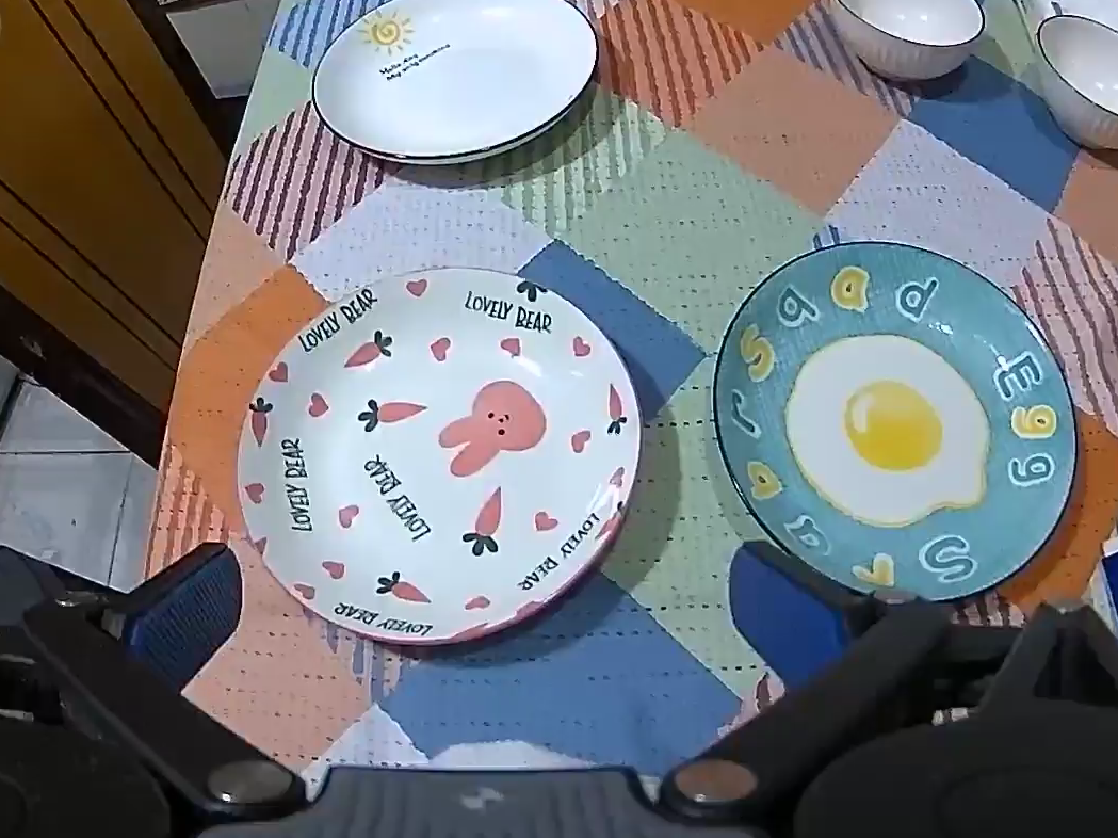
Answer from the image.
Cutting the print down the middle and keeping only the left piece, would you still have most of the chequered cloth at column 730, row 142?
No.
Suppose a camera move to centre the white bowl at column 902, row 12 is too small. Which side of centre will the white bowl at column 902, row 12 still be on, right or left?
Right.
